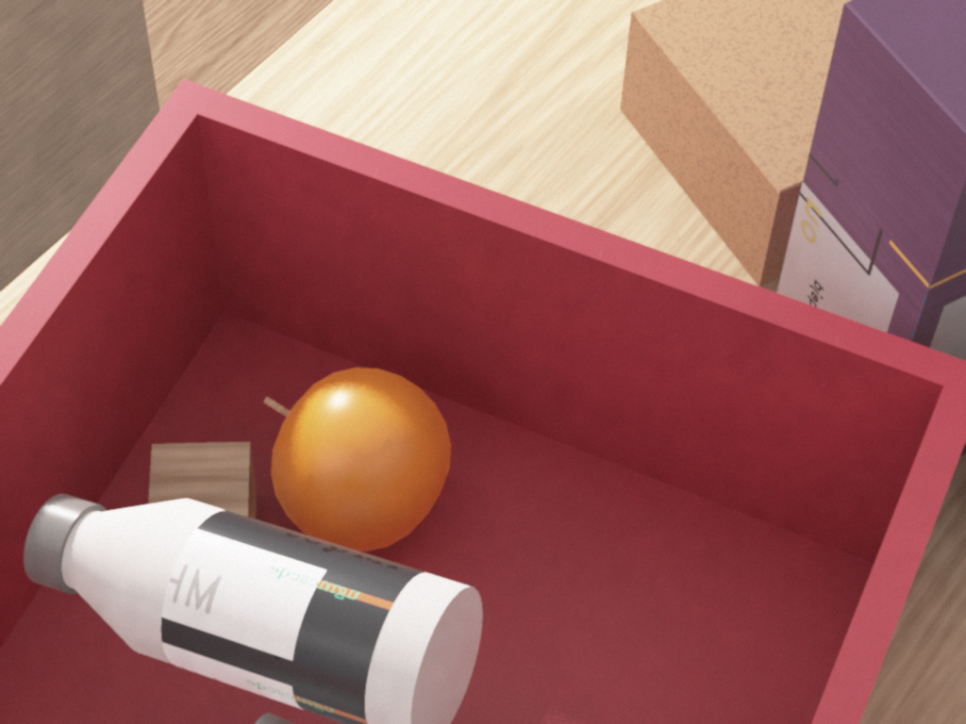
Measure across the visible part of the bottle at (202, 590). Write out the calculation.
True span ≈ 14.8 cm
Endpoints: (28, 536), (471, 674)
Span in the image = √((471 − 28)² + (674 − 536)²) = 464 px
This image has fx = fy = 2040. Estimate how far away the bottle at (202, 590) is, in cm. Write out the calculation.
Depth = focal length × true span ÷ span in the image = 2040 × 14.8 ÷ 464 = 65.1 cm
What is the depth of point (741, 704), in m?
0.721
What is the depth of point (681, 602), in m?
0.744
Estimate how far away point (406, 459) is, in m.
0.709
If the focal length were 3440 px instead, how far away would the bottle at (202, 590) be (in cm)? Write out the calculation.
Depth = focal length × true span ÷ span in the image = 3440 × 14.8 ÷ 464 = 109.7 cm
